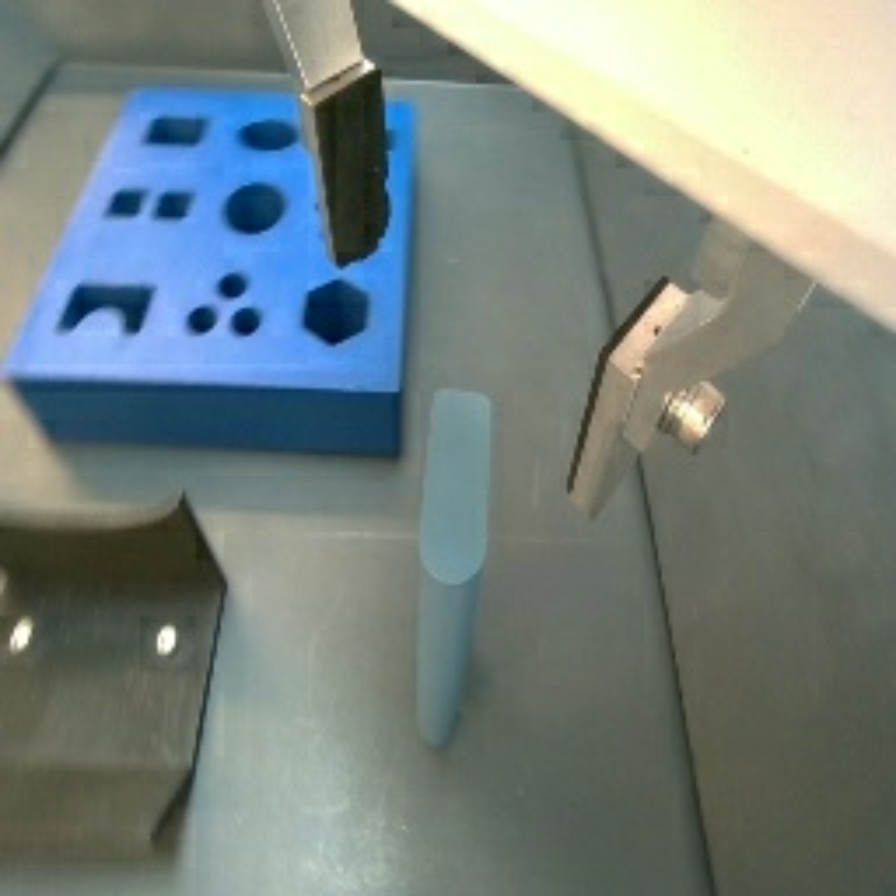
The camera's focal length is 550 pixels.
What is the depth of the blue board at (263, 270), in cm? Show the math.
Physical size: about 22.6 cm
Edges: (55, 260), (408, 277)
Size in pixels = sqrt((408 - 55)^2 + (277 - 260)^2) = 353 px
Distance from the camera = focal length * physical size / size in pixels = 550 * 22.6 / 353 = 35.2 cm
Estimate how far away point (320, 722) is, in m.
0.280
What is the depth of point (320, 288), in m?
0.346
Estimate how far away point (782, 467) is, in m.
0.280
